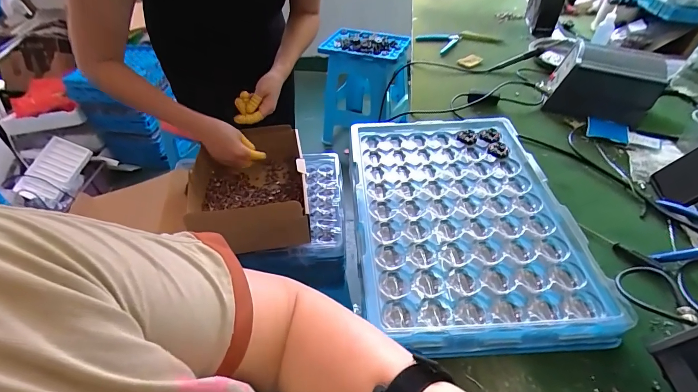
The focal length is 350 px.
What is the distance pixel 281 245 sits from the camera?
0.64m

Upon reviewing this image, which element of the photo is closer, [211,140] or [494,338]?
[494,338]

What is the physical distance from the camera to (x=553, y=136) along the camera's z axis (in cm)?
63.4

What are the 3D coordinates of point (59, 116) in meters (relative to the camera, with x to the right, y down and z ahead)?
(-1.449, -0.397, 1.769)

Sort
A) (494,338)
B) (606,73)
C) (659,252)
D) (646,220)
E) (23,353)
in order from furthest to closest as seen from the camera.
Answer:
(606,73) > (646,220) > (659,252) > (494,338) > (23,353)

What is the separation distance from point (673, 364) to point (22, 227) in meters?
0.48

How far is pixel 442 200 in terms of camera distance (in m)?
0.50

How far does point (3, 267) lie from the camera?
0.508 ft

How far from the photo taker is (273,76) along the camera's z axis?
0.73 m

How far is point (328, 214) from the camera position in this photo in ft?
2.38

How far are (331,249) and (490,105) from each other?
0.44m

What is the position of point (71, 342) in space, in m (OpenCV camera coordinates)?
(-0.125, 0.066, 0.159)

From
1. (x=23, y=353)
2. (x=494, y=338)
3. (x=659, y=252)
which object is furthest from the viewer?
(x=659, y=252)

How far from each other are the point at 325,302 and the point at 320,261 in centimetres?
35.6

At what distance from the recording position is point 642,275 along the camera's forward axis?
18.40 inches

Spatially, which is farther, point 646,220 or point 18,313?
point 646,220

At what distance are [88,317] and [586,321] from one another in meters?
0.42

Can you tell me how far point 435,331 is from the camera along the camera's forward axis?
356mm

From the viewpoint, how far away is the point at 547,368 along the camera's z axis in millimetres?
363

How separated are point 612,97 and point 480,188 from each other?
361mm

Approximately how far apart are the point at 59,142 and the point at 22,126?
0.24 m

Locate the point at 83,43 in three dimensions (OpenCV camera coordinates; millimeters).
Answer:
(-451, -259, 602)

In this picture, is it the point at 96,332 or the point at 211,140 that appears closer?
the point at 96,332
